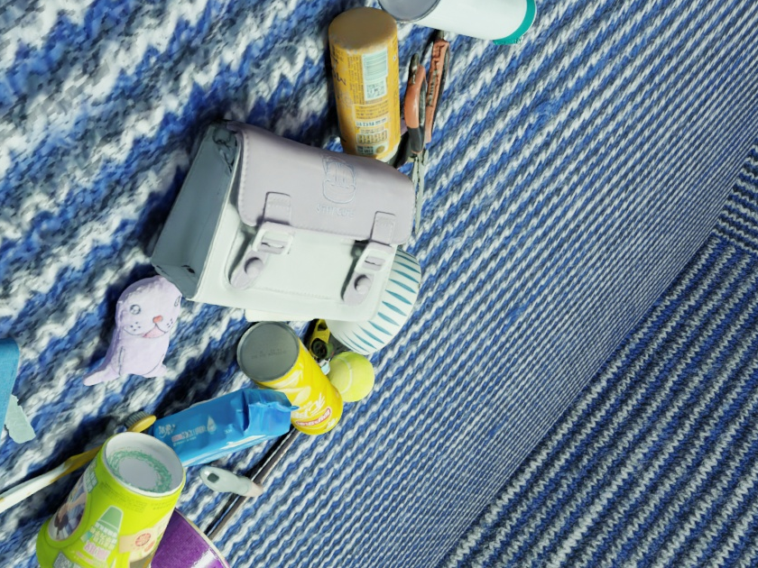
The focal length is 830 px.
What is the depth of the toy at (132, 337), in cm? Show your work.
Opposite edges: (158, 275), (112, 380)
True size across the view ~ 9.6 cm
Apparent size = sqrt((158 - 112)**2 + (380 - 275)**2) = 115 px
Distance from the camera = focal length * true size / apparent size = 830 * 9.6 / 115 = 69.3 cm
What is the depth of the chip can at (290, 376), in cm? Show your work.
Opposite edges: (247, 329), (336, 425)
True size across the view ~ 15.0 cm
Apparent size = sqrt((336 - 247)**2 + (425 - 329)**2) = 131 px
Distance from the camera = focal length * true size / apparent size = 830 * 15.0 / 131 = 95.0 cm
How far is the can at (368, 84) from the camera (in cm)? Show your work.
Opposite edges: (361, 7), (367, 157)
True size across the view ~ 13.5 cm
Apparent size = sqrt((367 - 361)**2 + (157 - 7)**2) = 150 px
Distance from the camera = focal length * true size / apparent size = 830 * 13.5 / 150 = 74.7 cm
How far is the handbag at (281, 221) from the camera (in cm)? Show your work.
Opposite edges: (173, 203), (393, 263)
True size across the view ~ 19.3 cm
Apparent size = sqrt((393 - 173)**2 + (263 - 203)**2) = 228 px
Distance from the camera = focal length * true size / apparent size = 830 * 19.3 / 228 = 70.3 cm
